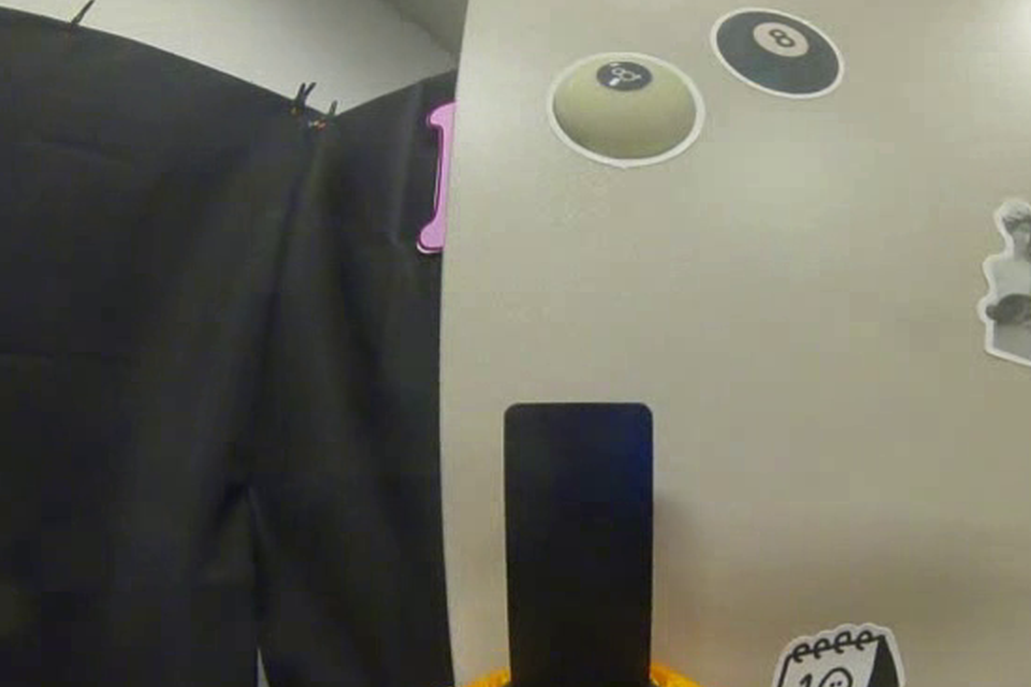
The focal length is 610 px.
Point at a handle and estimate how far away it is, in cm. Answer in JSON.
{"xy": [580, 566], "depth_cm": 13.6}
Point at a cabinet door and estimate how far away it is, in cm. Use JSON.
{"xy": [861, 437], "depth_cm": 17.7}
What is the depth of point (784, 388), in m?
0.177
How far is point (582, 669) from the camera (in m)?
0.133
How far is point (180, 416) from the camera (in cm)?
78.4
